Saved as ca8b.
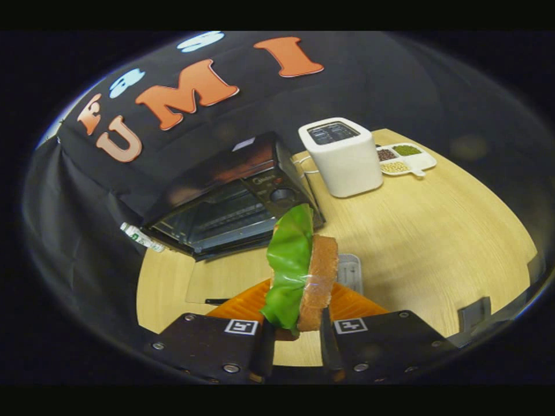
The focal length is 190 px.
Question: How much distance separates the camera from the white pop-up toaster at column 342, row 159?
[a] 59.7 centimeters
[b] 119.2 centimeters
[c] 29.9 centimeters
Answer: c

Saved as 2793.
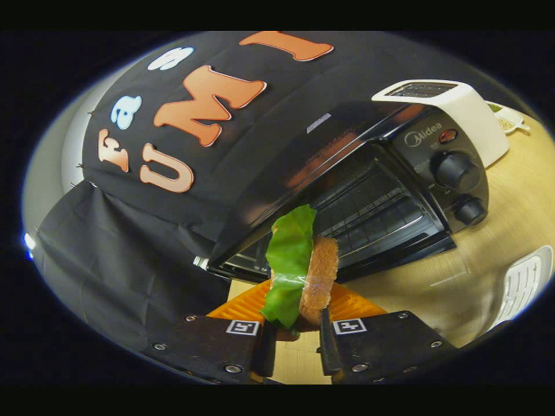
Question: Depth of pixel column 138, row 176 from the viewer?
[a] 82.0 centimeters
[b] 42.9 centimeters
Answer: a

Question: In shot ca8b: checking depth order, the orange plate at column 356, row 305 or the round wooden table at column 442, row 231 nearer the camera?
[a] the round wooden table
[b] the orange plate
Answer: b

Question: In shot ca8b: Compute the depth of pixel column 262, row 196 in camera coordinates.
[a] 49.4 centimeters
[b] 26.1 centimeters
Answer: b

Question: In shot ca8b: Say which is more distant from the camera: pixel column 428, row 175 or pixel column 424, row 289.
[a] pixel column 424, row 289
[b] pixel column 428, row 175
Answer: b

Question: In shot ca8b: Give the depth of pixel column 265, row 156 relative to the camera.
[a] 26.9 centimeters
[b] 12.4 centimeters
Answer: a

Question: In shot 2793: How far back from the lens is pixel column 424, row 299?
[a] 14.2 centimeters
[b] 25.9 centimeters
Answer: a

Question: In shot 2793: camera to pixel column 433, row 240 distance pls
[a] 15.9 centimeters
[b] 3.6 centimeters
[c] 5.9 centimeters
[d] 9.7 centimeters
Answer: a

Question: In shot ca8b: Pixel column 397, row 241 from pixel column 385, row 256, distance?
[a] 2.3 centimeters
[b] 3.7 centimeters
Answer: b

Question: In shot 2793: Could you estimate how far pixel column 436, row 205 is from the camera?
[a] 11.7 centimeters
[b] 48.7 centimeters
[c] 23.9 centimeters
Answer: a

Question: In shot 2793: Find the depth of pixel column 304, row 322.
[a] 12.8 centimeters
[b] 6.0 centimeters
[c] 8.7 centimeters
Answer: c

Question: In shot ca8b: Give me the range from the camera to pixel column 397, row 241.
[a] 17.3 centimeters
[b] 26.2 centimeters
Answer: b

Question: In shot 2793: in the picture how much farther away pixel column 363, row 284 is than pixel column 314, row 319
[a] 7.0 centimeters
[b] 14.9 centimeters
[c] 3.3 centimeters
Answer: b

